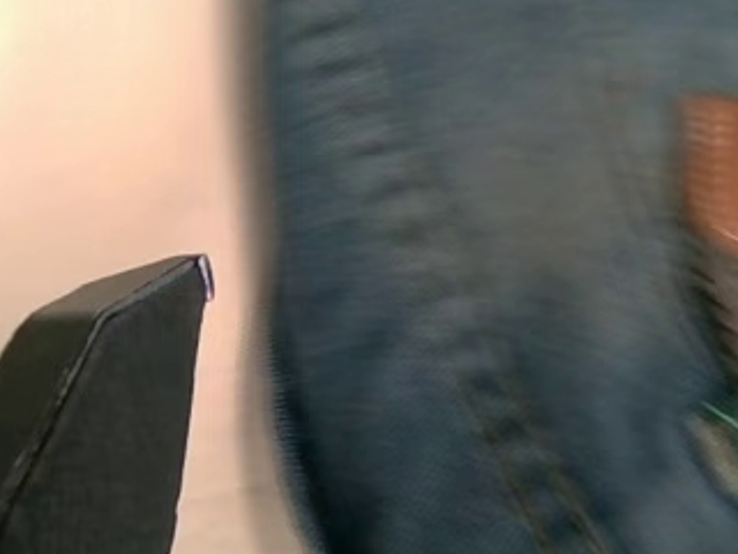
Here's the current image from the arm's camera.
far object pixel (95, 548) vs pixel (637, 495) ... pixel (637, 495)
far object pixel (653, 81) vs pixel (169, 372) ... pixel (653, 81)
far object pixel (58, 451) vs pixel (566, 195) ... pixel (566, 195)
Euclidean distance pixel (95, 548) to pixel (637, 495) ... 10.5 centimeters
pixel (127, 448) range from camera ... 8.1 centimeters
